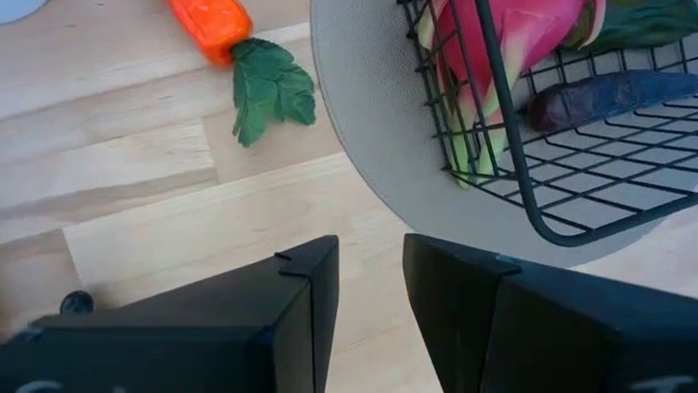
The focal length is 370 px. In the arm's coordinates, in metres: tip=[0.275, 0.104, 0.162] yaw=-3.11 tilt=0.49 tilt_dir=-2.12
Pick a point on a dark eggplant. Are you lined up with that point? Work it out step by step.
Dark eggplant: pixel (618, 94)
Where the gripper would land: (368, 254)
Error right in the image: about 0.229 m
Error up in the image: about 0.096 m
Image right, in the arm's axes = (cos(yaw), sin(yaw)) = (cos(-3.11), sin(-3.11)) = (-1.000, -0.032)
Image up, in the arm's axes = (-sin(yaw), cos(yaw)) = (0.032, -1.000)
Move = error right * image right + error up * image up = 0.229 * (-1.000, -0.032) + 0.096 * (0.032, -1.000) = (-0.226, -0.103) m
Target = tip + move = (0.275, 0.104) + (-0.226, -0.103) = (0.049, 0.001) m
Distance to move = sqrt((-0.226)^2 + (-0.103)^2) = 0.248 m
Lined up (within 0.02 m)? 0.248 >= 0.02, so no
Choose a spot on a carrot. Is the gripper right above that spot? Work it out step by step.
Carrot: pixel (199, 8)
Where the gripper would land: (368, 254)
Error right in the image: about -0.058 m
Error up in the image: about 0.130 m
Image right, in the arm's axes = (cos(yaw), sin(yaw)) = (cos(-3.11), sin(-3.11)) = (-1.000, -0.032)
Image up, in the arm's axes = (-sin(yaw), cos(yaw)) = (0.032, -1.000)
Move = error right * image right + error up * image up = -0.058 * (-1.000, -0.032) + 0.130 * (0.032, -1.000) = (0.062, -0.128) m
Target = tip + move = (0.275, 0.104) + (0.062, -0.128) = (0.337, -0.024) m
Distance to move = sqrt(0.062^2 + (-0.128)^2) = 0.142 m
Lined up (within 0.02 m)? 0.142 >= 0.02, so no
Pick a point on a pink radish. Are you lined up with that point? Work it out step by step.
Pink radish: pixel (514, 48)
Where the gripper would land: (368, 254)
Error right in the image: about 0.108 m
Error up in the image: about 0.100 m
Image right, in the arm's axes = (cos(yaw), sin(yaw)) = (cos(-3.11), sin(-3.11)) = (-1.000, -0.032)
Image up, in the arm's axes = (-sin(yaw), cos(yaw)) = (0.032, -1.000)
Move = error right * image right + error up * image up = 0.108 * (-1.000, -0.032) + 0.100 * (0.032, -1.000) = (-0.105, -0.103) m
Target = tip + move = (0.275, 0.104) + (-0.105, -0.103) = (0.170, 0.001) m
Distance to move = sqrt((-0.105)^2 + (-0.103)^2) = 0.147 m
Lined up (within 0.02 m)? 0.147 >= 0.02, so no
